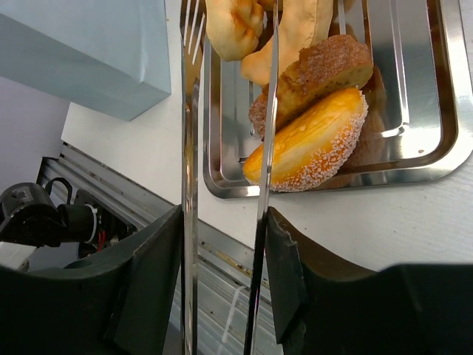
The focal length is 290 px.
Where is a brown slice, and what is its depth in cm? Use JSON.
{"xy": [335, 64], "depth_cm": 20.9}
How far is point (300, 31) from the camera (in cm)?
24.8
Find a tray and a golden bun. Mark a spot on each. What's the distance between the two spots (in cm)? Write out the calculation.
Tray: pixel (416, 138), depth ≈ 22.5 cm
Golden bun: pixel (318, 142), depth ≈ 21.6 cm
Offset in the image plane ≈ 8.0 cm
Depth offset = 22.5 − 21.6 = 0.9 cm
Distance = √(offset in the image plane² + depth offset²) = √(8.0² + 0.9²) = 8.1 cm
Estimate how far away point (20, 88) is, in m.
0.616
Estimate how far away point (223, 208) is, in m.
0.340
